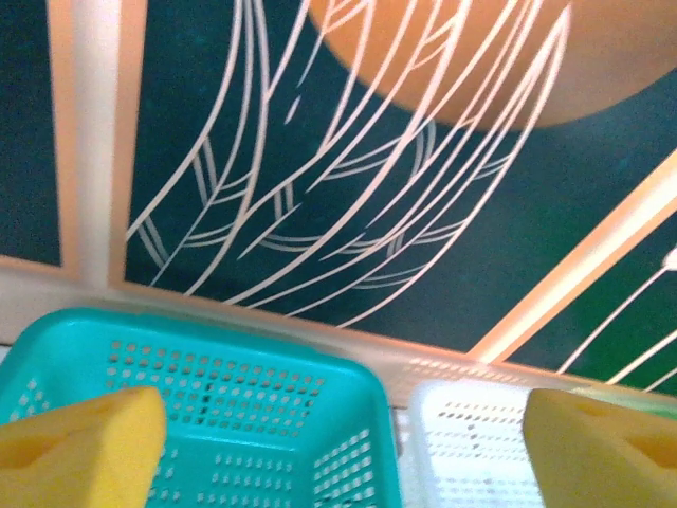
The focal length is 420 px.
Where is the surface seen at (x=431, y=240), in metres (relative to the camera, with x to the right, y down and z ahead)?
(0.068, -0.011, 0.300)

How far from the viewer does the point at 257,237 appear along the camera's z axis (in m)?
0.291

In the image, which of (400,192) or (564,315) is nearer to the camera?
(400,192)

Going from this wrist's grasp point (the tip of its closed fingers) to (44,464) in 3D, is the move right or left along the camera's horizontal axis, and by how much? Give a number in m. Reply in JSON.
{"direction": "left", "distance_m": 0.045}

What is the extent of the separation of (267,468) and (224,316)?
13.9cm

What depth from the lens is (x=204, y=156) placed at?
24.7 cm

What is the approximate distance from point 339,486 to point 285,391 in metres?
0.085

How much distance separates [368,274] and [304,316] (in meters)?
0.071

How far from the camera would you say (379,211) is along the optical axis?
280 millimetres

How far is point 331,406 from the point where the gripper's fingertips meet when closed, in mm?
274

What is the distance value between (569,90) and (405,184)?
10.4cm

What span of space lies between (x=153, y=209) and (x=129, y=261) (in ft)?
0.182

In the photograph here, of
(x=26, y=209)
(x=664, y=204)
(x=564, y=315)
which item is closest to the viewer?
(x=26, y=209)

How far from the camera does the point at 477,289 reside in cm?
33.7

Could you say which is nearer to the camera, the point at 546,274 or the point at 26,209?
the point at 26,209

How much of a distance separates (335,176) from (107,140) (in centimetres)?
13.3

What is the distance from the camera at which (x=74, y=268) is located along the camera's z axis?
0.993 ft

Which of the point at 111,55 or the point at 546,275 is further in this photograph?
the point at 546,275

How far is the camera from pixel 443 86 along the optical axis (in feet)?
0.737

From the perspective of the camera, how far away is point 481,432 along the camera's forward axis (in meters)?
0.419

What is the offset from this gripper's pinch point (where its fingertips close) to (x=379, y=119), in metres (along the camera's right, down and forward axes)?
(0.023, -0.112, 0.142)

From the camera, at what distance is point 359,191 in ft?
0.880

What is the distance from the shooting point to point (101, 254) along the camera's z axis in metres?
0.295

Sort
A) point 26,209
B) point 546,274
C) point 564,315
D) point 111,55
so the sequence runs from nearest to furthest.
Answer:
point 111,55 < point 26,209 < point 546,274 < point 564,315

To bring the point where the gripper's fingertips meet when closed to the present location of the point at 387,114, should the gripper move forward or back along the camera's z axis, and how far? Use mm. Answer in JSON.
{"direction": "forward", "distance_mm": 141}

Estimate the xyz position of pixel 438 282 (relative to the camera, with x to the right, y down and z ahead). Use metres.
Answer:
(0.080, 0.020, 0.329)

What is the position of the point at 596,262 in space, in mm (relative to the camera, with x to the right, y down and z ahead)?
(202, 5, 323)
